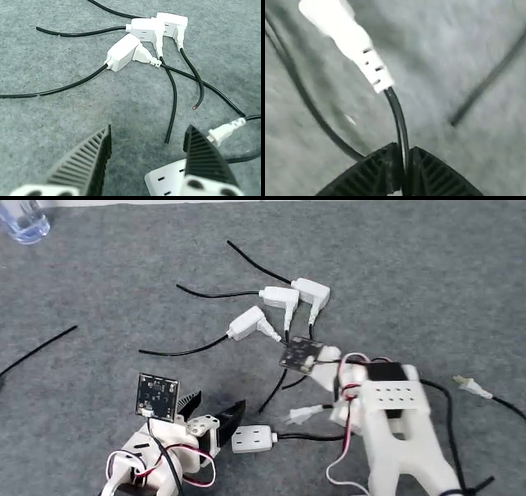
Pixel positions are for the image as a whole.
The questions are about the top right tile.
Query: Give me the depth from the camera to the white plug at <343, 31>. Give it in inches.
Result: approximately 4.1 in
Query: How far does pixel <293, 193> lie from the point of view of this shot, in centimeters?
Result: approximately 15.8 cm
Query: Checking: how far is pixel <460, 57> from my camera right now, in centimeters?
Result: approximately 13.8 cm
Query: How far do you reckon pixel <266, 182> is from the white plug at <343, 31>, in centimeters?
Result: approximately 9.1 cm
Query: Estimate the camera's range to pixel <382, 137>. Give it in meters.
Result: approximately 0.150 m
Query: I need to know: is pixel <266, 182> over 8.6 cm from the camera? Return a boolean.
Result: true
